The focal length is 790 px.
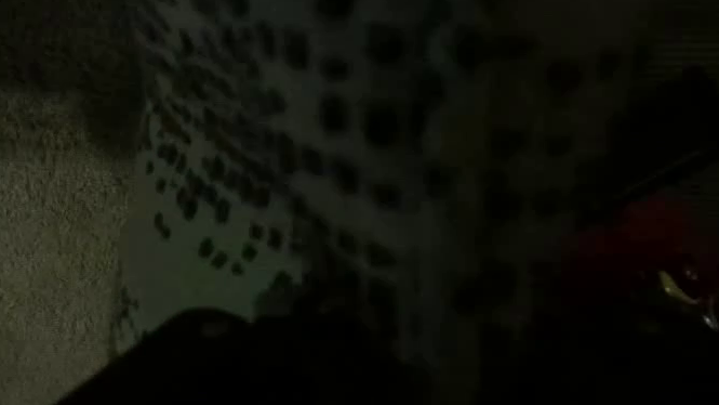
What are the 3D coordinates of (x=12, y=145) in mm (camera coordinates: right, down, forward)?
(-444, -72, 964)

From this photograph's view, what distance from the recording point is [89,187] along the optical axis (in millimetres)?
989

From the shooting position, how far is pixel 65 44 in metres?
0.907

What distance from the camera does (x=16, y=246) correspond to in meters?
1.027

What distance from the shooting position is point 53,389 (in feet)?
3.719

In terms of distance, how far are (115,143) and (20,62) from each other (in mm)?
152

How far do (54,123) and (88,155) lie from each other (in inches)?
2.26

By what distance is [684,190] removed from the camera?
0.534 metres

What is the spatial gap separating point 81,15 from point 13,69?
0.116 meters

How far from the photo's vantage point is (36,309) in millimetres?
1072

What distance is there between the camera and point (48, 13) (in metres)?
0.891

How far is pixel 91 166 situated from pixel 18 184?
0.348 feet

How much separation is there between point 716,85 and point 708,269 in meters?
0.119

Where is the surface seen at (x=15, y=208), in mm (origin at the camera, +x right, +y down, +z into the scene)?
(-457, 9, 1003)

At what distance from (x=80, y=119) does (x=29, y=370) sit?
0.415 meters

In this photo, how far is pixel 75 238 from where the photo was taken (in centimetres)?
102.2

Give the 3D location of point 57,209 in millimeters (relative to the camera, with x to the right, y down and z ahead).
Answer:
(-398, 10, 1004)

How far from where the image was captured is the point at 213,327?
11.9 cm
